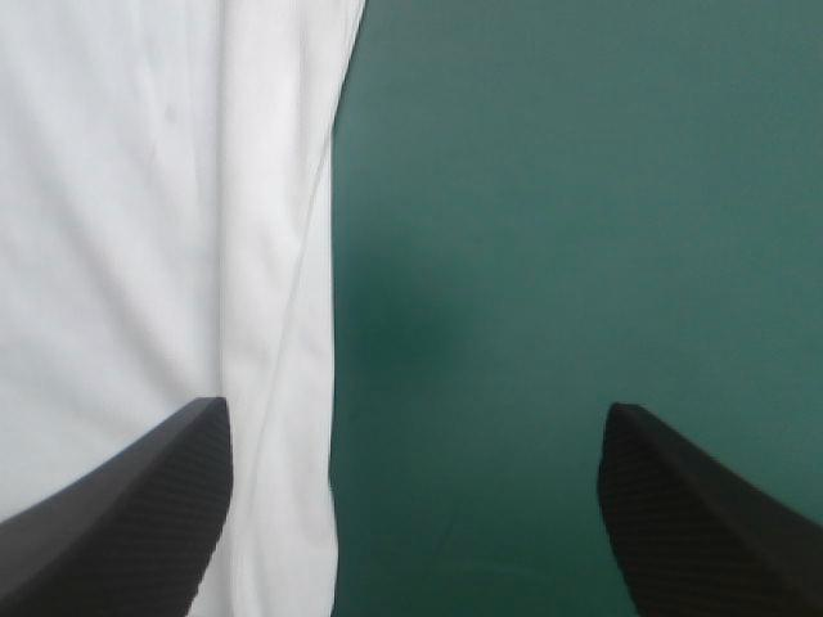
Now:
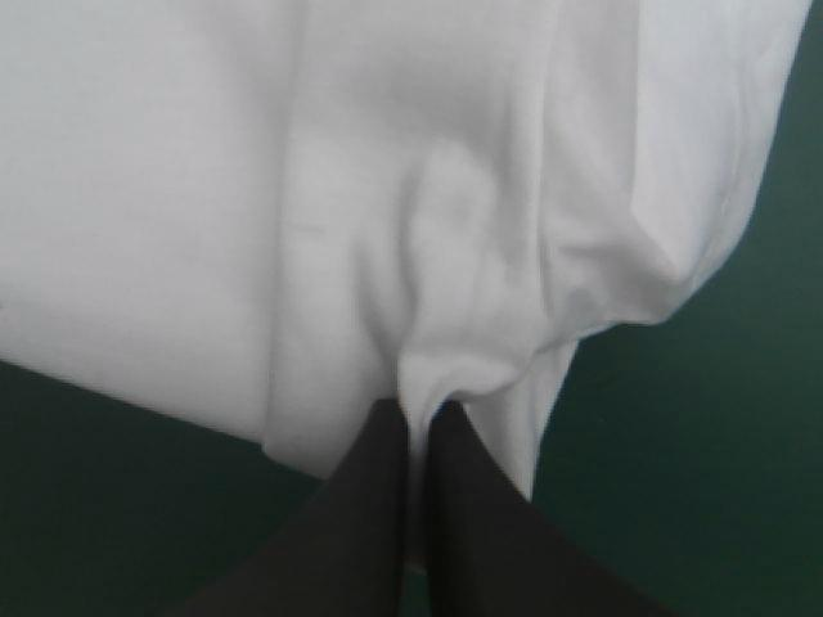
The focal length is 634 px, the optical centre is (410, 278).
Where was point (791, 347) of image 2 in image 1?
[521, 312]
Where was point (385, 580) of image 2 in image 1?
on the gripper
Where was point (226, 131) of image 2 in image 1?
[157, 179]
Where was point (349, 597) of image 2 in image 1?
on the gripper
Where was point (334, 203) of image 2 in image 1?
[237, 219]
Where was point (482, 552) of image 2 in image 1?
on the gripper
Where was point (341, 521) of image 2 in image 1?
on the gripper
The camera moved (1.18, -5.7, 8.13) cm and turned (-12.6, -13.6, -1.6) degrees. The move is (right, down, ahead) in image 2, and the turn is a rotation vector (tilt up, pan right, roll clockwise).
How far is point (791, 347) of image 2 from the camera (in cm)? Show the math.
Match in image 1: (521, 312)
Lens distortion: small
With the camera's turn undone = (521, 312) rotated by (12.6, 13.6, 1.6) degrees = (690, 174)
Disparity in y = 174 − 347 = -173 px
Pixels from centre = 174 − 278 = -104 px
Depth = (focal length × move down − pixels from centre × move ahead) ÷ disparity = (634 × (-5.7) − (-104) × 8.13) ÷ (-173) = (-3613.8 − (-845.52)) ÷ (-173) = -2768.28 ÷ (-173) = 16.0 cm
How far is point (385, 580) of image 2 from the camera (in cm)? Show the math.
Match in image 1: it moves with the camera, so can't triangulate
Depth by eye ≈ 6.5 cm
